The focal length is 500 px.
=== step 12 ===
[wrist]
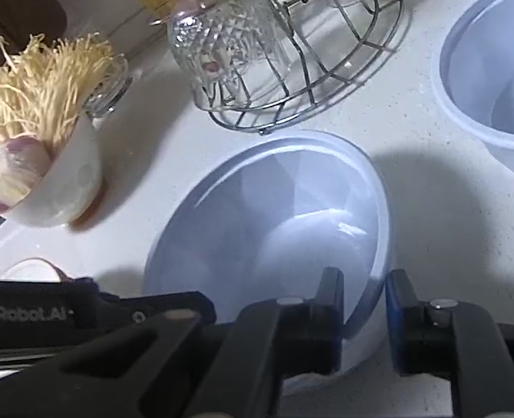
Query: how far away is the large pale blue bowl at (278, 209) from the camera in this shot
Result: 22.0 centimeters.
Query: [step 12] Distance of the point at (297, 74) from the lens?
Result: 31.7 centimeters.
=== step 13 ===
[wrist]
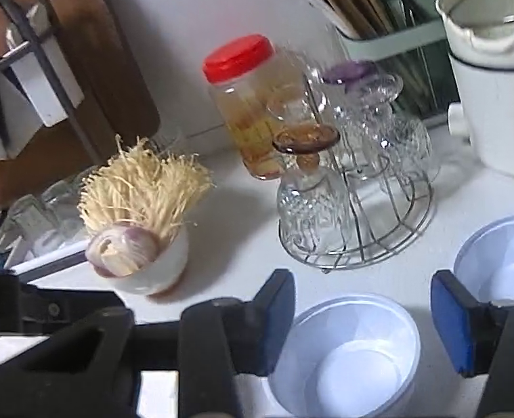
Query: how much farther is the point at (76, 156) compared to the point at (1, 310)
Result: 54.1 centimeters.
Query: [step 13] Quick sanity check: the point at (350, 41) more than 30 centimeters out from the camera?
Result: Yes.
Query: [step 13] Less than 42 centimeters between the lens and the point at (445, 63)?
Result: No.
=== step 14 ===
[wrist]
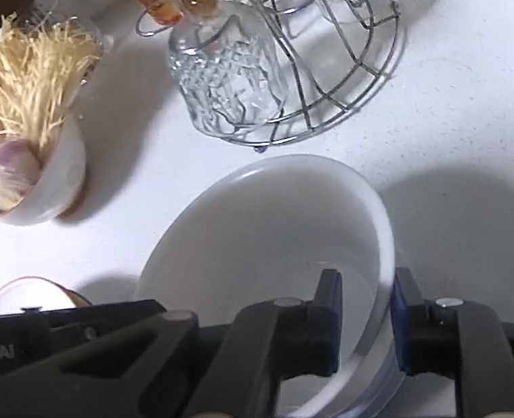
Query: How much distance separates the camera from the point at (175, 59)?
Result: 28.7 centimeters.
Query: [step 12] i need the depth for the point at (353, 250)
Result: 19.7 centimeters.
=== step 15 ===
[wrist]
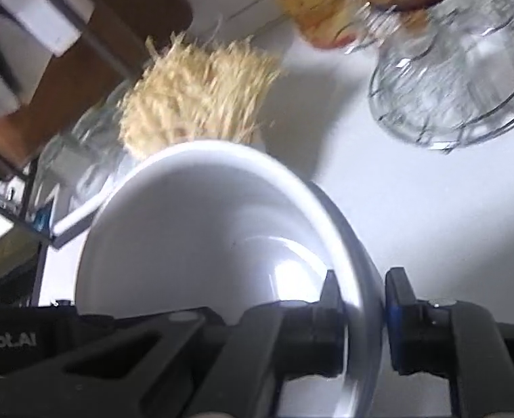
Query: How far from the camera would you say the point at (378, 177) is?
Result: 40.5 centimeters.
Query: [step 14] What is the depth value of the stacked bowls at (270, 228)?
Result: 19.6 centimeters.
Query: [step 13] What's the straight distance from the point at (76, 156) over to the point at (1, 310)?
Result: 57.9 centimeters.
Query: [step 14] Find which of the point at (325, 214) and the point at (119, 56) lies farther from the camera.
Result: The point at (119, 56).
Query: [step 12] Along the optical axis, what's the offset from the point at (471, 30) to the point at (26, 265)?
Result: 10.7 centimeters.
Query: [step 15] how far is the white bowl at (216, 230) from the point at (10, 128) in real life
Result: 56.6 centimeters.
